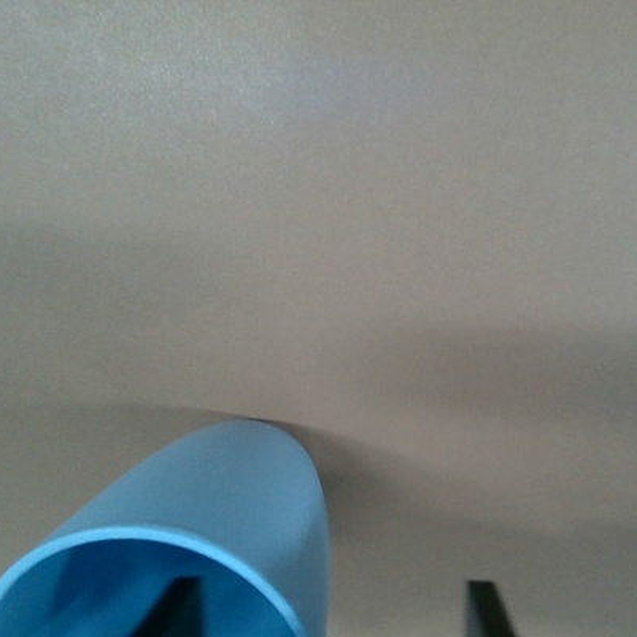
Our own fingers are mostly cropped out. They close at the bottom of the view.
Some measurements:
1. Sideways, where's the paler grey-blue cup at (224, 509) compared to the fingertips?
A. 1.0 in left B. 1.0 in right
A.
